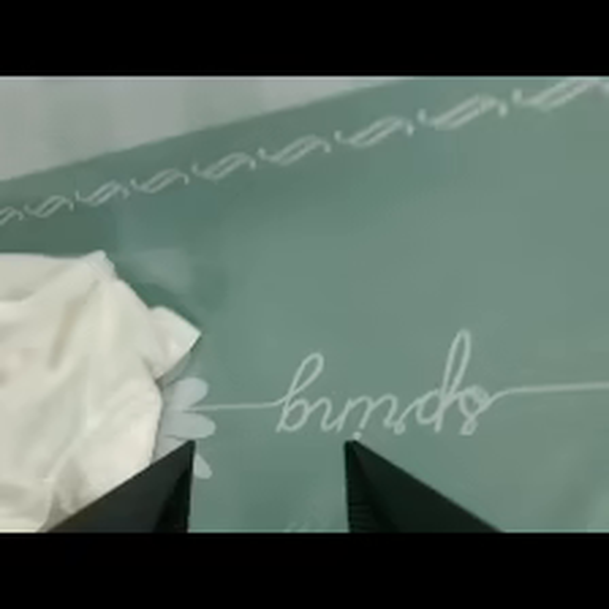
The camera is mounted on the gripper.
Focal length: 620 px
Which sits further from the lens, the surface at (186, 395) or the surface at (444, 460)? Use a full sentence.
Between the surface at (186, 395) and the surface at (444, 460), the one that lies farther from the camera is the surface at (186, 395).
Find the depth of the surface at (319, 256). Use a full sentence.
The depth at the surface at (319, 256) is 27.9 cm.
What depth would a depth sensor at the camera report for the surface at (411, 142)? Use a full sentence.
The range from the camera to the surface at (411, 142) is 25.6 cm.
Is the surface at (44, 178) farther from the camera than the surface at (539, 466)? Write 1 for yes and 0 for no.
1
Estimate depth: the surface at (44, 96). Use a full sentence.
Measured from the camera, the surface at (44, 96) is 32.7 cm away.
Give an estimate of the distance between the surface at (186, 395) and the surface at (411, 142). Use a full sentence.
The Euclidean distance from the surface at (186, 395) to the surface at (411, 142) measures 16.4 cm.
